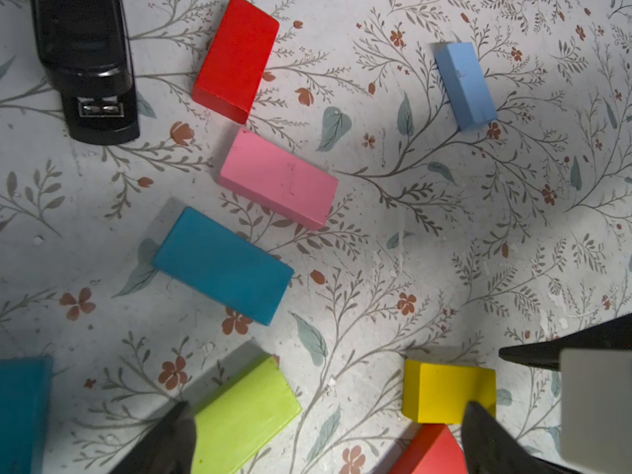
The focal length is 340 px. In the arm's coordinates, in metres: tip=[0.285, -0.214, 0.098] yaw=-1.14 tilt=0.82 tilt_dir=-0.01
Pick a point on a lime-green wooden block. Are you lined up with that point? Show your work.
Lime-green wooden block: pixel (242, 424)
Going straight down, the gripper lands at: (265, 381)
Offset right in the picture: about -0.009 m
Offset up in the picture: about -0.016 m
Picture right, in the arm's axes = (cos(yaw), sin(yaw)) = (cos(-1.14), sin(-1.14)) = (0.418, -0.909)
Picture up, in the arm's axes = (-sin(yaw), cos(yaw)) = (0.909, 0.418)
Move = offset right * picture right + offset up * picture up = -0.009 * (0.418, -0.909) + (-0.016) * (0.909, 0.418) = (-0.018, 0.001) m
Goal = tip + move = (0.285, -0.214) + (-0.018, 0.001) = (0.267, -0.213) m
Length of the move = sqrt((-0.018)^2 + 0.001^2) = 0.018 m
Lined up (within 0.02 m)? 0.018 < 0.02, so yes
